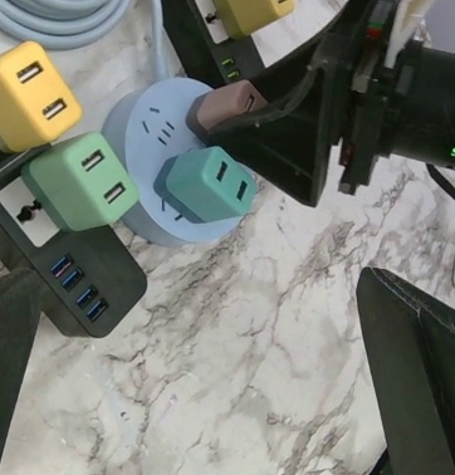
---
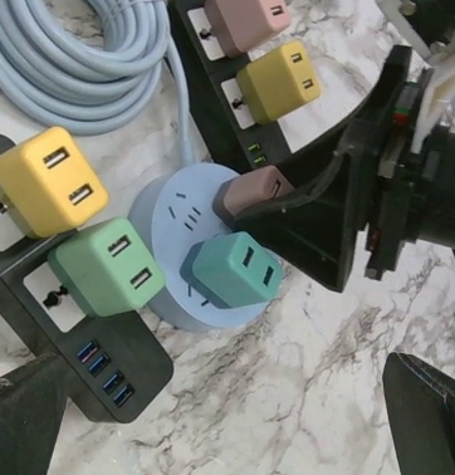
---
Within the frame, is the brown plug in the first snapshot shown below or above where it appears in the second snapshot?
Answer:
Above
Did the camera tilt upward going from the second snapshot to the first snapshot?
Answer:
No
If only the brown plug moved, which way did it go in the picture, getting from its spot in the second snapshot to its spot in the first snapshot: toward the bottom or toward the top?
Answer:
Toward the top
